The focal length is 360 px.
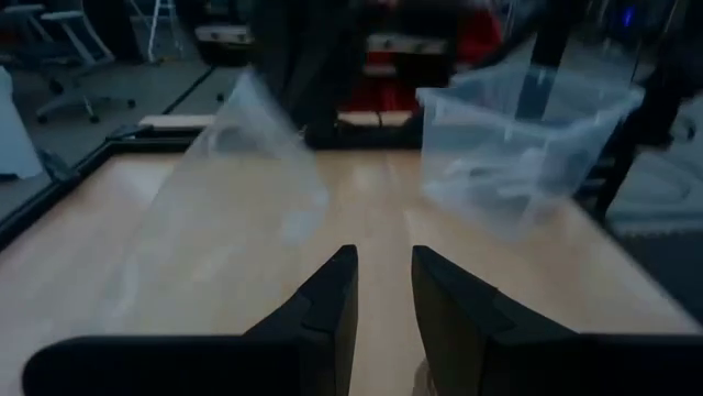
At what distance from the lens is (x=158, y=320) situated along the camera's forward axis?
32.6 cm

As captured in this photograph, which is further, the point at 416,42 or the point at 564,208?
the point at 564,208

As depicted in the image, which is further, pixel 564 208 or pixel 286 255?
pixel 564 208

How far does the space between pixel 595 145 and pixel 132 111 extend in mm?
3396

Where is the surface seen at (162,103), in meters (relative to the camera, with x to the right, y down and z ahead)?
(-1.701, -0.862, 3.129)

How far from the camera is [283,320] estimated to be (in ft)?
0.205

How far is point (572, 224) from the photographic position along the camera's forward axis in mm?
458

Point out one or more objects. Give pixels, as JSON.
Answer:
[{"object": "sheet", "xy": [243, 177]}]

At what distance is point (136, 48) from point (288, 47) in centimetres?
500.1

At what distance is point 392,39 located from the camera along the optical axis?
0.218 m

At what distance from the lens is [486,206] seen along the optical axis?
0.449 m

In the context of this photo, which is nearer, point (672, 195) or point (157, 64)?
point (672, 195)

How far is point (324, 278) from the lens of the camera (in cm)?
8.1

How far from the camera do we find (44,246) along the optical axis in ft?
1.338

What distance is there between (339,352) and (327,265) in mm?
24

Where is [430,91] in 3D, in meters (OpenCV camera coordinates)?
(0.089, -0.128, 0.416)

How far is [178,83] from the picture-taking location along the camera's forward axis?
3.673 m

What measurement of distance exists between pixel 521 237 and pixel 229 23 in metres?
0.386
